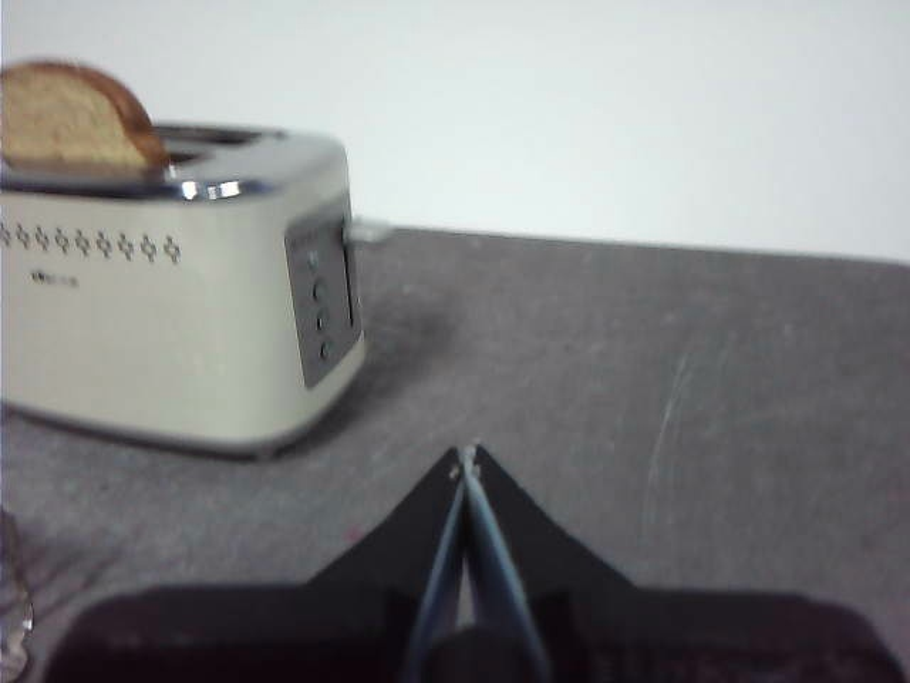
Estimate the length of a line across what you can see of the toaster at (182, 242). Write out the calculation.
True span ≈ 21.2 cm
Edge pixels: (182, 124), (182, 447)
Apparent span = 447 − 124 = 323 px
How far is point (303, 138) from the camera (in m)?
0.408
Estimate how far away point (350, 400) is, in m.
0.464
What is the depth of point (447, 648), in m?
0.093
